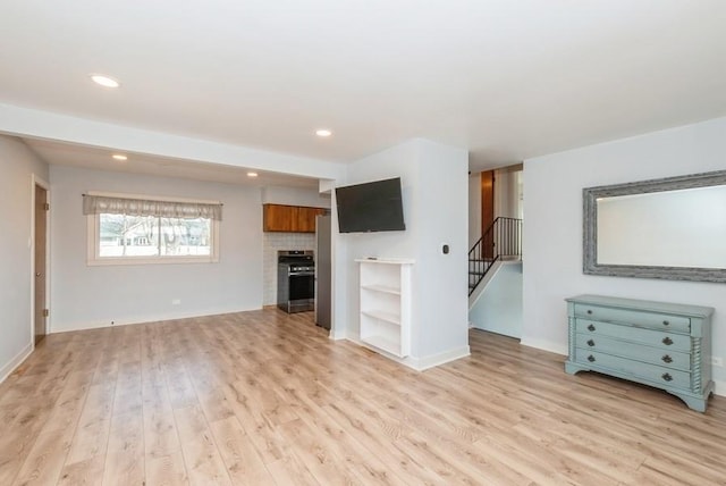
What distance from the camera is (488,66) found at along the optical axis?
2131mm

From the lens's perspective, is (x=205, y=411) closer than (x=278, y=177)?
Yes

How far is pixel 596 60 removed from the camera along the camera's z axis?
80.9 inches

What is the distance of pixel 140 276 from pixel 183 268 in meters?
0.65

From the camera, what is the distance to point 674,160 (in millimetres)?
3266

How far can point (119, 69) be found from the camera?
221cm

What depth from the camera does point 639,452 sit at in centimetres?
217

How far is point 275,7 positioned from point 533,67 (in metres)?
1.59

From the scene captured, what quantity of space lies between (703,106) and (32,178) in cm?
690

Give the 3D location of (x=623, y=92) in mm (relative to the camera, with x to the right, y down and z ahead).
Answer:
(1913, -1105, 2484)

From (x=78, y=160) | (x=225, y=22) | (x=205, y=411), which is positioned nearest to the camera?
(x=225, y=22)

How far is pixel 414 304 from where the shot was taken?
3705 mm

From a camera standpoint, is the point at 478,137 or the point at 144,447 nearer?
the point at 144,447

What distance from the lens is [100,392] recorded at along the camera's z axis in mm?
3035

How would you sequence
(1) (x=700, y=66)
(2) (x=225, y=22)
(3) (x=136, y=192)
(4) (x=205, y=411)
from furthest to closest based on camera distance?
(3) (x=136, y=192)
(4) (x=205, y=411)
(1) (x=700, y=66)
(2) (x=225, y=22)

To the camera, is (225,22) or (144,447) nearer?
(225,22)

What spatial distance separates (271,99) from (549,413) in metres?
3.30

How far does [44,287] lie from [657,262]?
25.0 feet

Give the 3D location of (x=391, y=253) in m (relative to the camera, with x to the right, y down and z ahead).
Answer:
(0.34, 0.13, 4.03)

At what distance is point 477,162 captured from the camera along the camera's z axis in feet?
15.3

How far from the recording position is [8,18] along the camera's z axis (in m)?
1.71

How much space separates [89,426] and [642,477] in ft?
11.9

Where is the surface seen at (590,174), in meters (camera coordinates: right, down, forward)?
(2.59, -0.78, 3.86)
